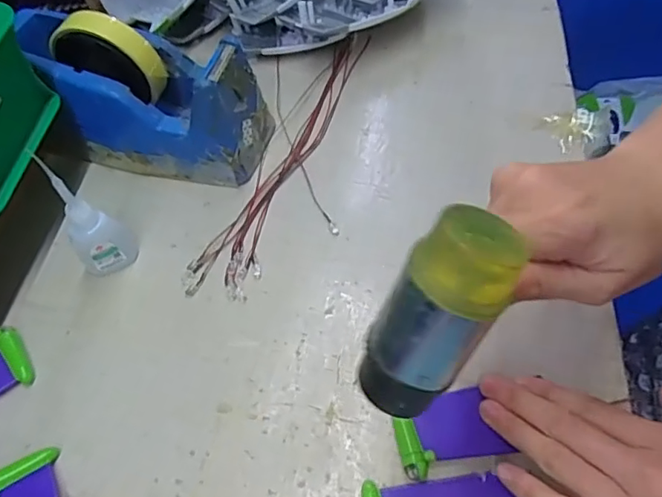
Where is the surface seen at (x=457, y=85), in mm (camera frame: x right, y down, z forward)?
(107, -138, 463)

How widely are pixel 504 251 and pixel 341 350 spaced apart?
19.5cm

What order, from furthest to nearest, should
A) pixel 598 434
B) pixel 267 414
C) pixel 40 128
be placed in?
1. pixel 40 128
2. pixel 267 414
3. pixel 598 434

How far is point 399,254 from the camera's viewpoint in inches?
14.94

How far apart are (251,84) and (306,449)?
251mm

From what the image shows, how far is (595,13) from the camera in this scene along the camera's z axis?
2.474 ft

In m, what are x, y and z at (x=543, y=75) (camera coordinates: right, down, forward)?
(0.178, -0.145, 0.458)

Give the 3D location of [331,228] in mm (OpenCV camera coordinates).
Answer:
(0, -15, 393)

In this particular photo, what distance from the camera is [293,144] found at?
43.6cm

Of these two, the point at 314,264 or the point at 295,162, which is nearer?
the point at 314,264

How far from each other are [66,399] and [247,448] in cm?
12.0

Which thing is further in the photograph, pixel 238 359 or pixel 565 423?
pixel 238 359

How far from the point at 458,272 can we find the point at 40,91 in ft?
1.101

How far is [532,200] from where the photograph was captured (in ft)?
0.741

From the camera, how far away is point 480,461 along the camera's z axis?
0.307 meters

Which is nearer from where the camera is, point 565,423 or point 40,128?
point 565,423

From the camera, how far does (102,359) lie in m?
0.356

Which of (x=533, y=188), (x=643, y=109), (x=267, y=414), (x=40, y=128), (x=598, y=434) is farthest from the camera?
(x=643, y=109)

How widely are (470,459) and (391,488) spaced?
0.148 ft

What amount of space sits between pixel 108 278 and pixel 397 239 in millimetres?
203

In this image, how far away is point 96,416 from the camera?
13.29 inches

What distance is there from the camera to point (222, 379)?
34.3cm

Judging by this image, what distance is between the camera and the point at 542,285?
0.224m
